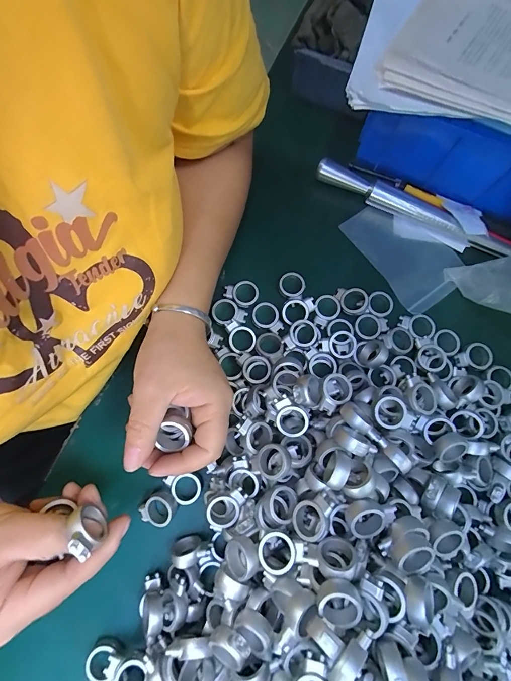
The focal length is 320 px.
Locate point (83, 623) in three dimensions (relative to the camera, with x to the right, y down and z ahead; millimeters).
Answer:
(-141, 232, 265)

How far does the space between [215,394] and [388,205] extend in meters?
0.27

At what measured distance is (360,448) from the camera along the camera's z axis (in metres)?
0.23

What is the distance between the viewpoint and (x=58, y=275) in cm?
18.5

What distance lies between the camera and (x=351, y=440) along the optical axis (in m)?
0.23

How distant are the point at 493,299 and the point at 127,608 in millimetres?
413

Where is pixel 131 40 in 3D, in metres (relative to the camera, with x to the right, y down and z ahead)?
(-0.054, -0.130, 0.140)

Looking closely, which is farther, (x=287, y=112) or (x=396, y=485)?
(x=287, y=112)

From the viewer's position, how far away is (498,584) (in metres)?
0.27

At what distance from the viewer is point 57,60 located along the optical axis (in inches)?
4.88

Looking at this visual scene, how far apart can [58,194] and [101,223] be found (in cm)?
2.4

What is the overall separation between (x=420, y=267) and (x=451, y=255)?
37 millimetres

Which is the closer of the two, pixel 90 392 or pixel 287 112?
pixel 90 392

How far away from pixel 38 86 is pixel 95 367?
16.7 centimetres

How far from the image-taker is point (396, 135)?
13.43 inches

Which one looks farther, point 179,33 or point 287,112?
point 287,112

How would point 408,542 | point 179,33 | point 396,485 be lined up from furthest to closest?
point 396,485 → point 408,542 → point 179,33

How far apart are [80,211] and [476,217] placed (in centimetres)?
36.8

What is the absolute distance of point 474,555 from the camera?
0.25m

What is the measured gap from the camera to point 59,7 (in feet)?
0.38

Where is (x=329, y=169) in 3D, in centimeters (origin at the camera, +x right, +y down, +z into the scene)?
(7.7, -17.8, 33.6)

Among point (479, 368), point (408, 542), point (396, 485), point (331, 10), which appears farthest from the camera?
point (331, 10)

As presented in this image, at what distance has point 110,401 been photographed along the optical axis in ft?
1.00
